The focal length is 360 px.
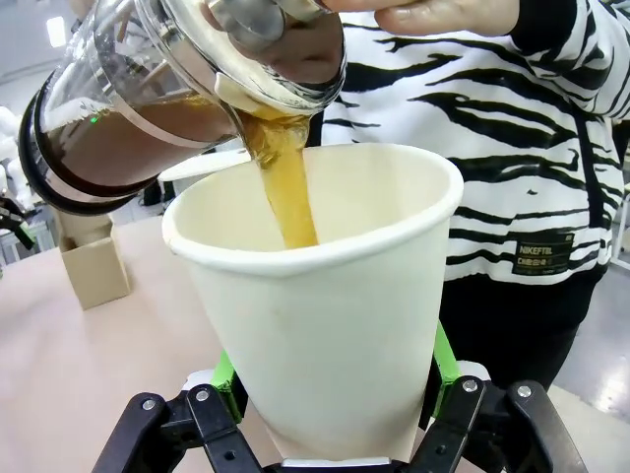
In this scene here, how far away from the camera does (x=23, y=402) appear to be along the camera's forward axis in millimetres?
258

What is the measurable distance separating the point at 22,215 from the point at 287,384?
0.559 meters

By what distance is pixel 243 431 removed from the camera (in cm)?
25.3

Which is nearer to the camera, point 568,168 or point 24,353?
point 568,168

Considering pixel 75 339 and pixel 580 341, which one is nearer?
pixel 75 339

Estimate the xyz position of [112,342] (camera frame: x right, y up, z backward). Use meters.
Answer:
(-0.237, -0.115, -0.364)

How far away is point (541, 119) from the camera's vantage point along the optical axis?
0.243m

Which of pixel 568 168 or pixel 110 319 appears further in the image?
pixel 110 319

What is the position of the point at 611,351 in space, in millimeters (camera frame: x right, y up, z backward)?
(1469, -529, -1277)

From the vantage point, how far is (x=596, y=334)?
1433 mm

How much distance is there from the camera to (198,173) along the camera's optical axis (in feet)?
4.912

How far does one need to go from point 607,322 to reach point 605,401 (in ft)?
2.185

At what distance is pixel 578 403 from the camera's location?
3.508ft

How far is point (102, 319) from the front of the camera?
16.31 inches

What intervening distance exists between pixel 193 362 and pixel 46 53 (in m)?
5.720

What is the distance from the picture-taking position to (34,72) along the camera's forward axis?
157.77 inches

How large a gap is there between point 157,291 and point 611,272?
277.2 centimetres
